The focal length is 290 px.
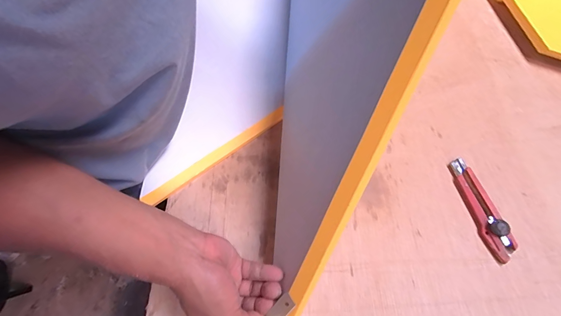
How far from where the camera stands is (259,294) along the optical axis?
0.33 metres

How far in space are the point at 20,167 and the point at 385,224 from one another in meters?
0.41

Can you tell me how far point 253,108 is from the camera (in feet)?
1.76

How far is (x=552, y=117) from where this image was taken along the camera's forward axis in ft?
1.63

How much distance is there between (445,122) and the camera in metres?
0.50

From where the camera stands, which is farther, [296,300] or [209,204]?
[209,204]

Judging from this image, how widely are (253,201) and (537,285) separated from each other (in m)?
0.38

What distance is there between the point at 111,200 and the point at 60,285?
4.051 feet

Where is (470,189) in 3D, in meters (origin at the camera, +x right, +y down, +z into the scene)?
(0.277, 0.045, 0.428)

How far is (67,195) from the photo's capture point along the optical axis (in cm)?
25.7

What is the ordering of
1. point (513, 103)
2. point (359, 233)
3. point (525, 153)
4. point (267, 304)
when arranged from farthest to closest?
1. point (513, 103)
2. point (525, 153)
3. point (359, 233)
4. point (267, 304)

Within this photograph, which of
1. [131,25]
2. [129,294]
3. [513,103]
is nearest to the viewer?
[131,25]

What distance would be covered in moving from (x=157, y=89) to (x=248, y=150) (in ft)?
0.68

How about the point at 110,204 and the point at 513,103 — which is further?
the point at 513,103

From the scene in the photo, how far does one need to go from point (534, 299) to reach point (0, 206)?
0.56m

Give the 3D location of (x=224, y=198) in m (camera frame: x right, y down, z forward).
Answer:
(-0.085, 0.061, 0.446)

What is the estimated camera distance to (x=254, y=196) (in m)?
0.45

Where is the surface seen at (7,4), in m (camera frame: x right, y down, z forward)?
(-0.135, -0.076, 0.145)

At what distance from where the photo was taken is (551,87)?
0.53 metres

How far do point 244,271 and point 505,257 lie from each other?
33.3 cm

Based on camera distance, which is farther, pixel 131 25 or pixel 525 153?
pixel 525 153

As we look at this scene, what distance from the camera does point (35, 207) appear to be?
0.24 meters

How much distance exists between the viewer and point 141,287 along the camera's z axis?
1.11 m
